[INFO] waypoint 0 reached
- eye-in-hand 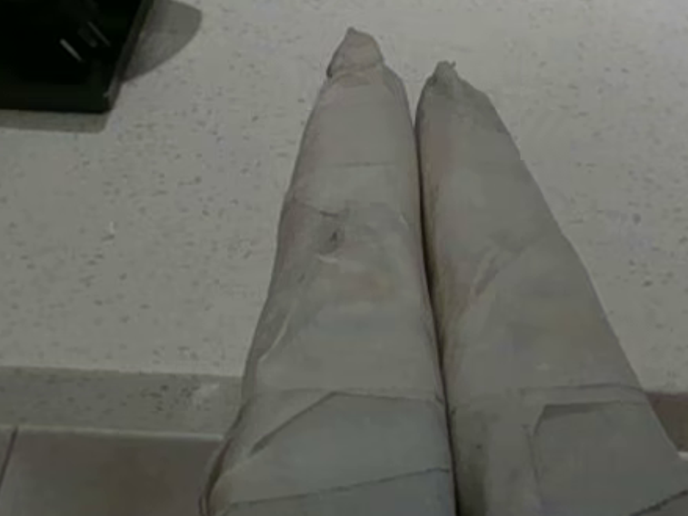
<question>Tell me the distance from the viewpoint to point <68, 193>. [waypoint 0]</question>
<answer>0.402m</answer>
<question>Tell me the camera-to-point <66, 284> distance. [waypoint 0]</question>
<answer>0.371m</answer>
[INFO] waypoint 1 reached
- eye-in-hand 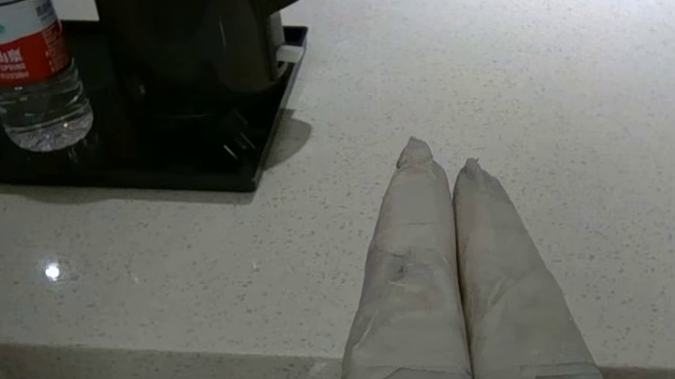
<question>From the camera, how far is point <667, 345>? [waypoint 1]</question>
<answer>0.338m</answer>
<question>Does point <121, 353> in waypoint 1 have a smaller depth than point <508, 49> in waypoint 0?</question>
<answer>yes</answer>
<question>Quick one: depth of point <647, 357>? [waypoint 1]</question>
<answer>0.333m</answer>
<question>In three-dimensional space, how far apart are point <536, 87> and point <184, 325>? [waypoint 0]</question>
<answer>0.206m</answer>
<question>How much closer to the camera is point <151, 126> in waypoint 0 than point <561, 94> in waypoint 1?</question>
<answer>0.106m</answer>
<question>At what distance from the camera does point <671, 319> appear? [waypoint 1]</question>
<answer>0.350m</answer>
